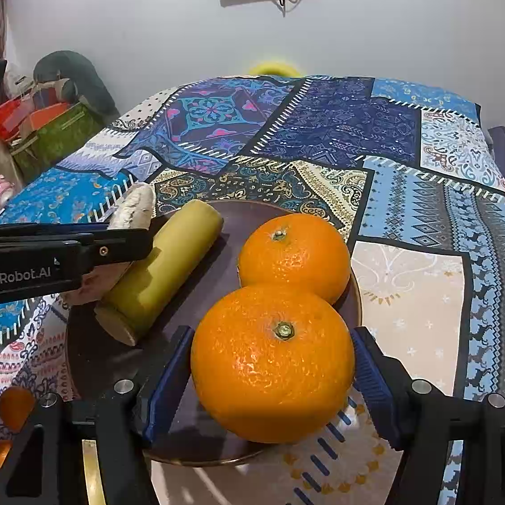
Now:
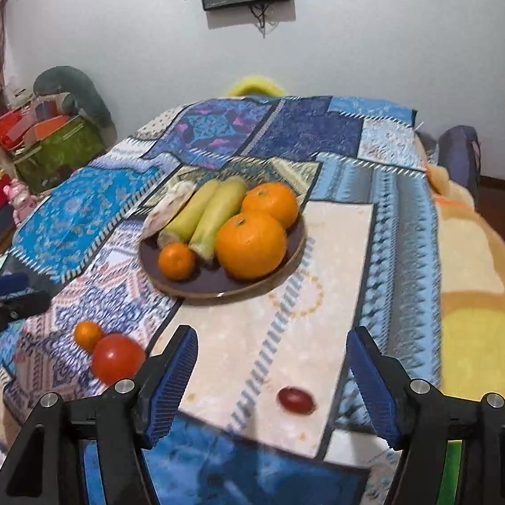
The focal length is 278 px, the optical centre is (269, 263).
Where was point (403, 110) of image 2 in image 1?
[466, 102]
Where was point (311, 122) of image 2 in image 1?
[351, 110]
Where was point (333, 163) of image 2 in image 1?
[388, 173]
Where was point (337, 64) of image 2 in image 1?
[367, 49]
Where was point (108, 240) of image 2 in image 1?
hidden
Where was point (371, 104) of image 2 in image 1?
[425, 91]
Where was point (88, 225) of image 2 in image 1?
hidden
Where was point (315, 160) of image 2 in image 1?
[361, 167]
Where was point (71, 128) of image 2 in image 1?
[71, 116]
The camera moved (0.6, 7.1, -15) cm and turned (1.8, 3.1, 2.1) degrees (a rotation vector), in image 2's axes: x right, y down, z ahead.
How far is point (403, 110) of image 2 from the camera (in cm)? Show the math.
Match in image 1: (466, 102)
Lens distortion: too large to triangulate
Estimated depth ≈ 49.4 cm
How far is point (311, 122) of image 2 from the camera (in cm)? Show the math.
Match in image 1: (351, 110)
Lens distortion: too large to triangulate
Estimated depth ≈ 50.7 cm
